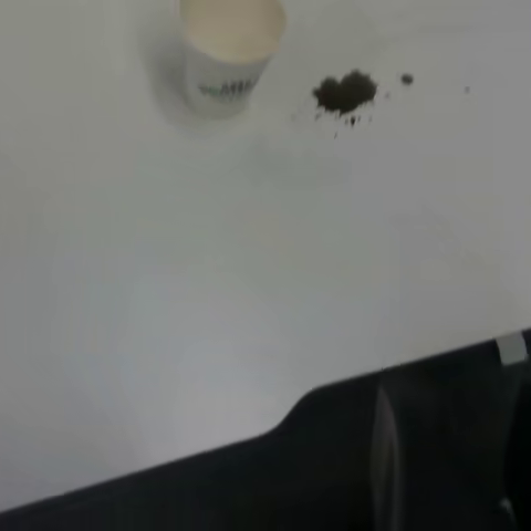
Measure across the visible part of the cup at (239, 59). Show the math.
Physical span ≈ 7.2 cm
Edges: (186, 59), (270, 59)
Apparent span = 270 - 186 = 84 px
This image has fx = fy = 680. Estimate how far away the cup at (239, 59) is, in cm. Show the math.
Depth = focal length * physical span / apparent span = 680 * 7.2 / 84 = 58.3 cm
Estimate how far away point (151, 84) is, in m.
0.654
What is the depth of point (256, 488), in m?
0.547
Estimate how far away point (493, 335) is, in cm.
61.1
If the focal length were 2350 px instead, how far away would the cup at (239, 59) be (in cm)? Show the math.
Depth = focal length * physical span / apparent span = 2350 * 7.2 / 84 = 201.4 cm
